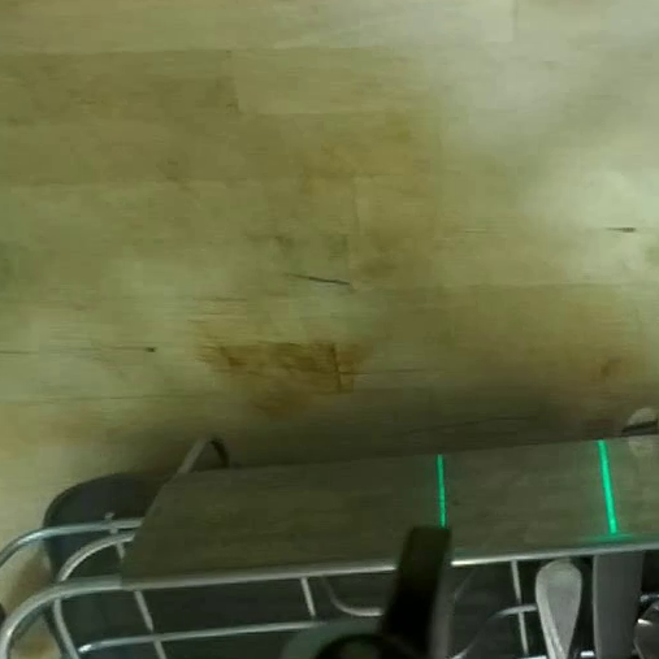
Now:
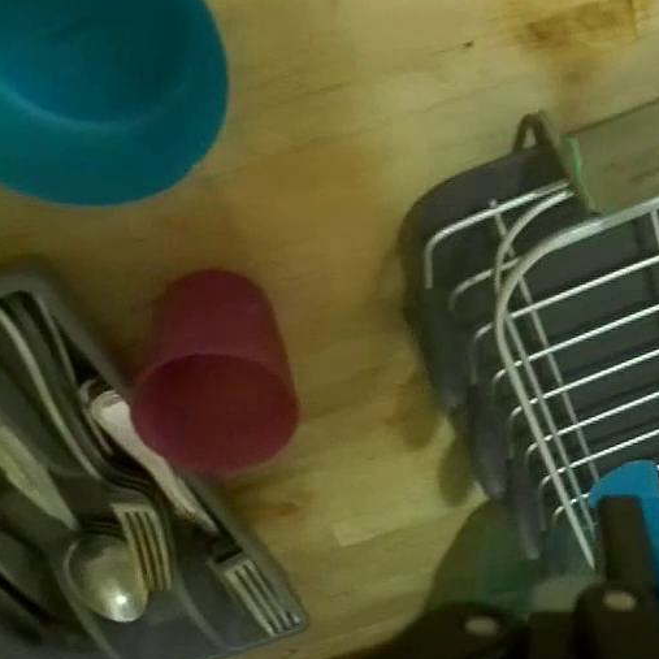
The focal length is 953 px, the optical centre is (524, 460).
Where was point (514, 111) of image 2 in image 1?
[197, 424]
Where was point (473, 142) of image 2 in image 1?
[149, 444]
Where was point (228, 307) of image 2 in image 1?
out of view
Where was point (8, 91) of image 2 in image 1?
out of view
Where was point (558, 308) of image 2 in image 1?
[193, 645]
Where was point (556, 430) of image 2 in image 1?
out of view
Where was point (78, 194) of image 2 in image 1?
out of view
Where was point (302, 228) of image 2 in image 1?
out of view
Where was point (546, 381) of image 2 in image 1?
out of view
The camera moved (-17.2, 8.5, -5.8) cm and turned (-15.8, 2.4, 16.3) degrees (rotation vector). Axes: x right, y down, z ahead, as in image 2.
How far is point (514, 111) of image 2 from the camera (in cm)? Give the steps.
Same point in image 1: (197, 424)
Lens distortion: small
Without the rotation = (197, 424) rotated by (15.8, -2.4, -16.3) degrees = (104, 259)
Disparity in x = 104 − 514 = -410 px
Pixels from centre = 104 − 524 = -420 px
Depth = (focal length × move right − pixels from centre × move ahead) / disparity = (953 × (-17.2) − (-420) × (-5.8)) / (-410) = (-16391.6 − 2436) / (-410) = -18827.6 / (-410) = 45.9 cm
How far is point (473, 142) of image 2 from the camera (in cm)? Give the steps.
Same point in image 1: (149, 444)
Lens distortion: small
Without the rotation = (149, 444) rotated by (15.8, -2.4, -16.3) degrees = (64, 294)
Disparity in x = 64 − 473 = -409 px
Pixels from centre = 64 − 524 = -460 px
Depth = (focal length × move right − pixels from centre × move ahead) / disparity = (953 × (-17.2) − (-460) × (-5.8)) / (-409) = (-16391.6 − 2668) / (-409) = -19059.6 / (-409) = 46.6 cm
